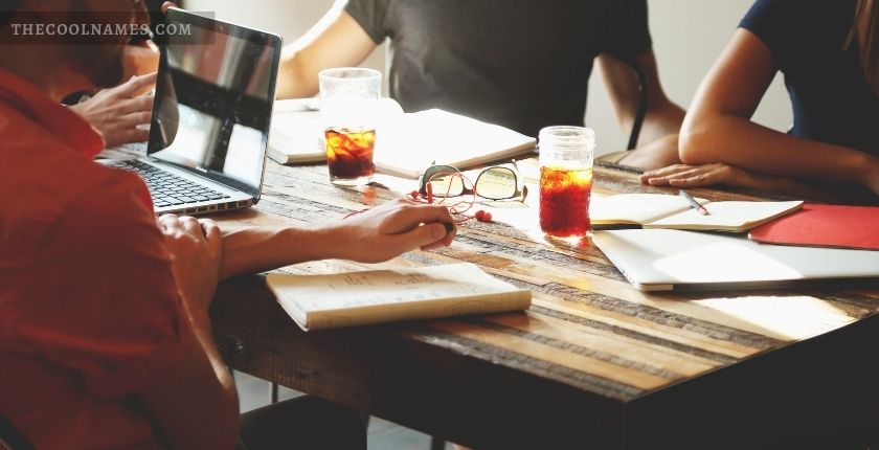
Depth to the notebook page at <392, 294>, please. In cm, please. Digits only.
148.6
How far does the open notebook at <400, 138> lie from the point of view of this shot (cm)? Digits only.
205.7
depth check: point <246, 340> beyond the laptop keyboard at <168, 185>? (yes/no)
No
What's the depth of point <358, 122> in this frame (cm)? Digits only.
192.8
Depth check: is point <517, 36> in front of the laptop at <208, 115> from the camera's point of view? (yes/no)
No
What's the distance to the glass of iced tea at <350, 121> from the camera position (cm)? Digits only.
193.1
